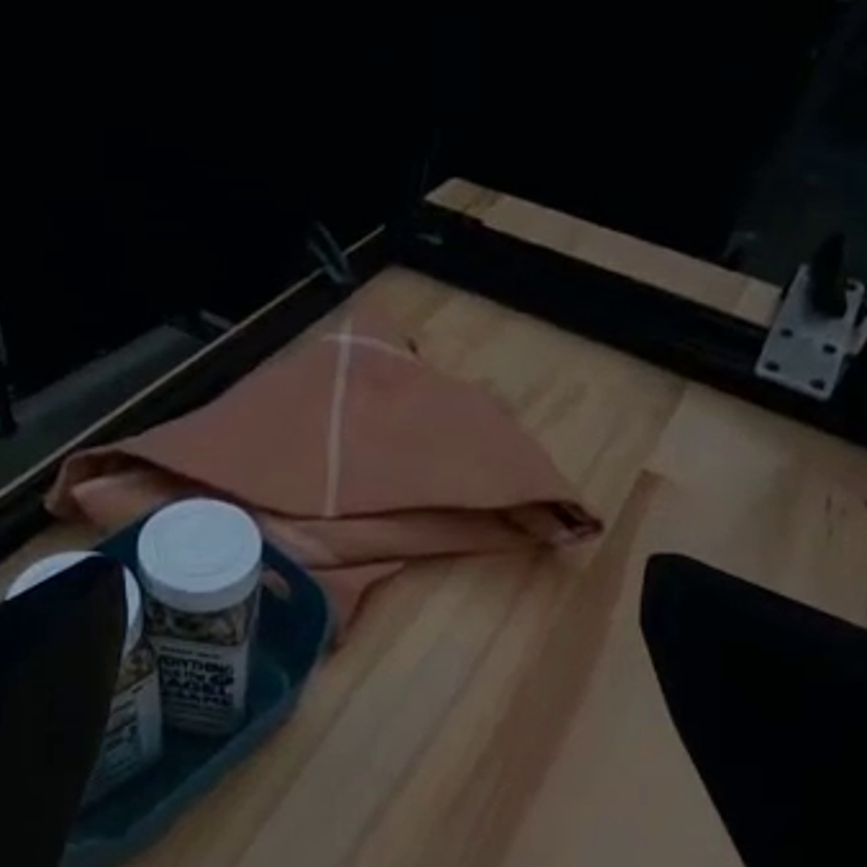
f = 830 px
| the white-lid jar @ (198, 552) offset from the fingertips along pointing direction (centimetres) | 17 |
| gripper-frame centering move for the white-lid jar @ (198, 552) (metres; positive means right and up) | -0.05, -0.08 |
